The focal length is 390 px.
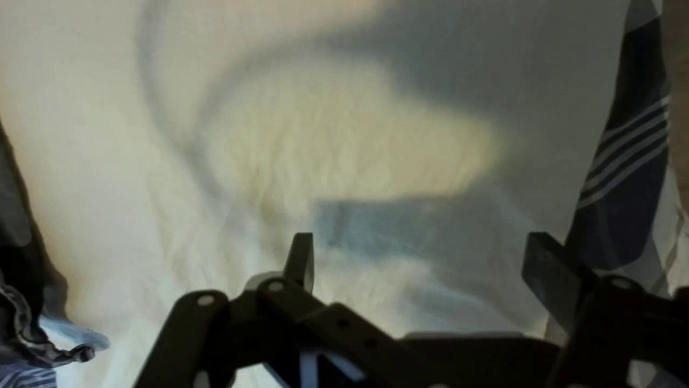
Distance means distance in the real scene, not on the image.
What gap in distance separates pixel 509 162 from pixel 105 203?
0.756 ft

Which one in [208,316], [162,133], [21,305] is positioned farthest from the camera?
[21,305]

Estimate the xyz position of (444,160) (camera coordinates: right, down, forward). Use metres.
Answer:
(0.048, -0.017, 0.192)

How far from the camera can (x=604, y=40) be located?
6.27 inches

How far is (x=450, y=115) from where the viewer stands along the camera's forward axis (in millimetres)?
180

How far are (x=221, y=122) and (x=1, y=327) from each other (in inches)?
8.64

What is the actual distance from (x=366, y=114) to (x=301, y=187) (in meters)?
0.052

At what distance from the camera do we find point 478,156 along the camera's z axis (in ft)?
0.620

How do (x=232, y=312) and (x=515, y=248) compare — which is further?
(x=515, y=248)

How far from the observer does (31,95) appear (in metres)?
0.209

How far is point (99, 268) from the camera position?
272mm

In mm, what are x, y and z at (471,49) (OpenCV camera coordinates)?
(52, -62, 166)

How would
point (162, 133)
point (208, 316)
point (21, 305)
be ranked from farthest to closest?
point (21, 305) → point (162, 133) → point (208, 316)

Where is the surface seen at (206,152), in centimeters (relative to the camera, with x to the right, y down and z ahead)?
(-7.4, -2.3, 20.7)

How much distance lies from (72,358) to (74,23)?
0.257 m

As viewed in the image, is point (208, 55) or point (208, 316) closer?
point (208, 316)

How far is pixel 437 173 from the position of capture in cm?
19.6

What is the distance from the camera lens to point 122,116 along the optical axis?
0.207m

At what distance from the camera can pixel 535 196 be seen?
0.643 feet

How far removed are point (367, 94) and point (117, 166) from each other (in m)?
0.149

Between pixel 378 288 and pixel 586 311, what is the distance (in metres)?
0.148

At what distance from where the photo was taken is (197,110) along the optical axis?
7.78 inches

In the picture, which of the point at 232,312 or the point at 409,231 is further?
the point at 409,231
